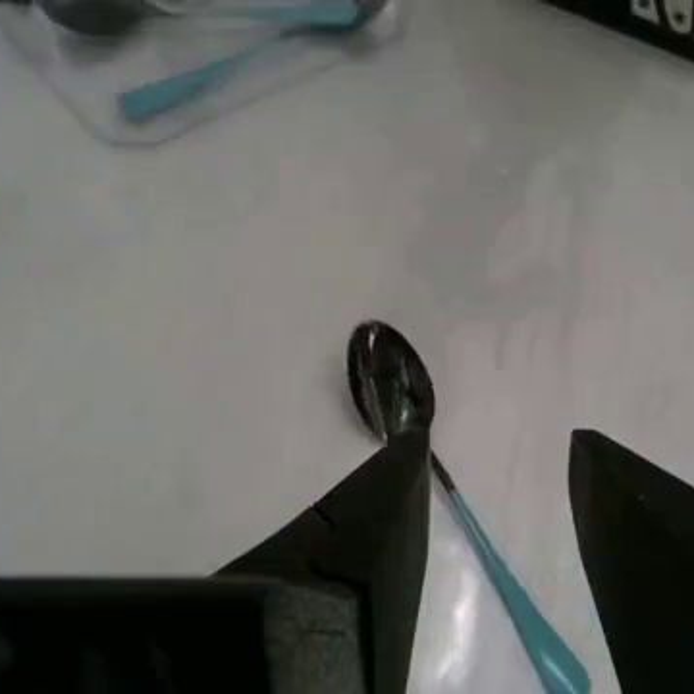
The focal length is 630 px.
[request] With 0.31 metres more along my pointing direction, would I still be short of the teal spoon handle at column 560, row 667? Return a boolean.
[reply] false
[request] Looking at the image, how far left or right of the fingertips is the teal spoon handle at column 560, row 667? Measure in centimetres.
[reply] Maybe 4.6 centimetres right.
